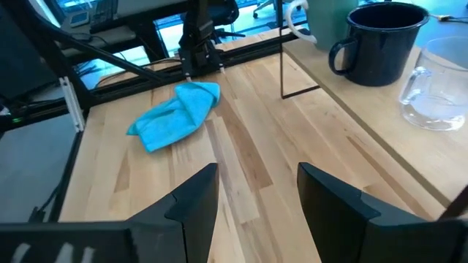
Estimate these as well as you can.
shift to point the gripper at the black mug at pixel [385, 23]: 8.5 inches to the right, then 3.4 inches up.
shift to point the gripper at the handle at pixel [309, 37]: 4.8 inches to the right, then 2.6 inches up.
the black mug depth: 14.3 inches.
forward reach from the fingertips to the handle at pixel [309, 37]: 15.0 inches.
